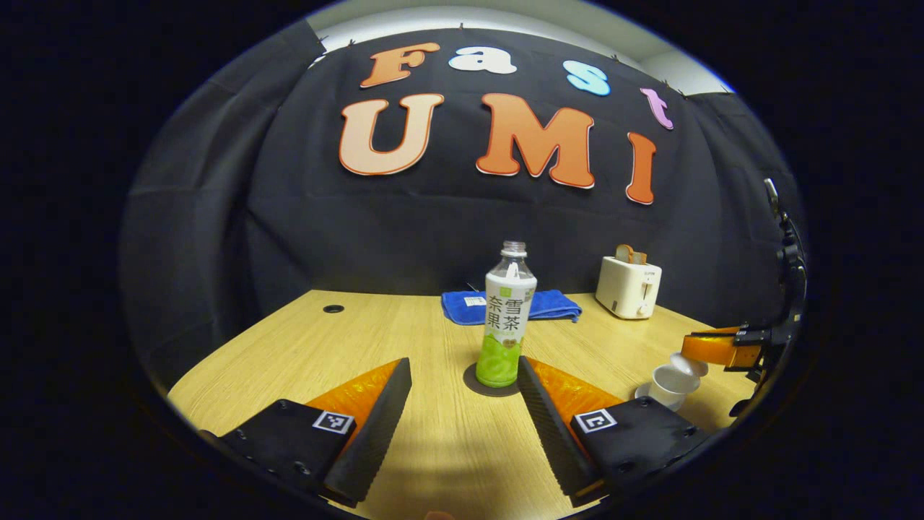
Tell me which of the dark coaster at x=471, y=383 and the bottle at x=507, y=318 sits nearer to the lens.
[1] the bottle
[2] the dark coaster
1
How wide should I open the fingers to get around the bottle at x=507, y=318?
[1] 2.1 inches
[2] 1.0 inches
1
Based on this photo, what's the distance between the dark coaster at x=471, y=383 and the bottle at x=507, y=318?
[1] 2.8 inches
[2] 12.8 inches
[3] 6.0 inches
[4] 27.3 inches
3
